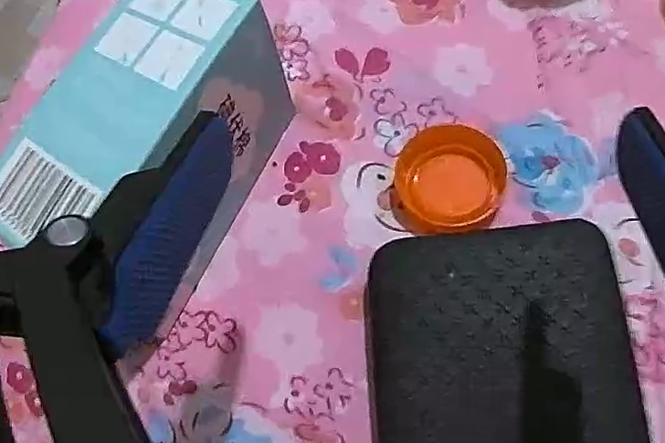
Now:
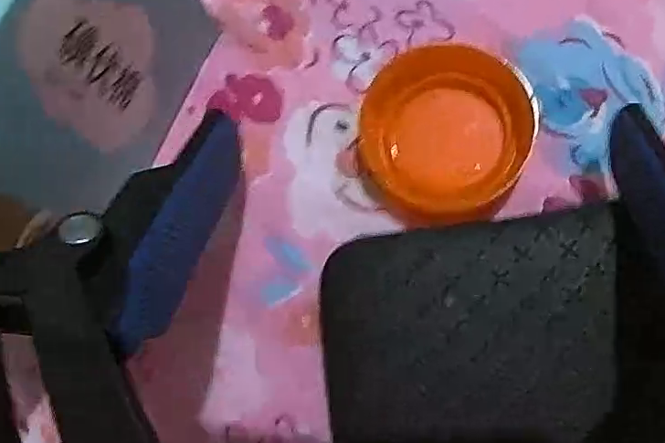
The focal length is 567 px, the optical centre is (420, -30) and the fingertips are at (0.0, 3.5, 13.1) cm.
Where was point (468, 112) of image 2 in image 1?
[465, 168]
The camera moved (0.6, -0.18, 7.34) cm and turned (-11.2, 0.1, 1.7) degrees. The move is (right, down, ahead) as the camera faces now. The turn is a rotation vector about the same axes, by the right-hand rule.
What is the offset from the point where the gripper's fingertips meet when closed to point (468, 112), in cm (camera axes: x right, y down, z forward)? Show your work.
In image 1: (465, 168)
Lens distortion: too large to triangulate
Depth ≈ 12.9 cm
Right of the camera = (x - centre x) × depth / focal length = (468 - 420) × 12.9 / 567 = 1.1 cm
Down from the camera = (y - centre y) × depth / focal length = (112 - (-30)) × 12.9 / 567 = 3.2 cm
From the fingertips = (right, down, depth) - fingertips = (1.1, 3.2, 12.9) - (0.0, 3.5, 13.1) = (1.1, -0.3, -0.2) cm
Would the fingertips close on that exact spot? yes
